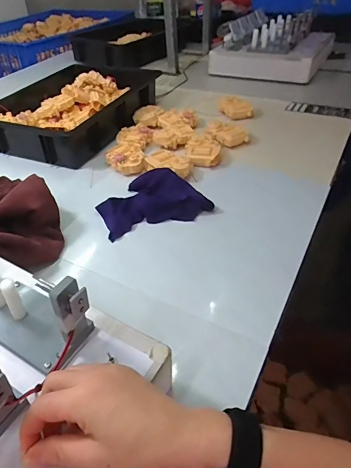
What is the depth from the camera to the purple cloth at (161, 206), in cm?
65.0
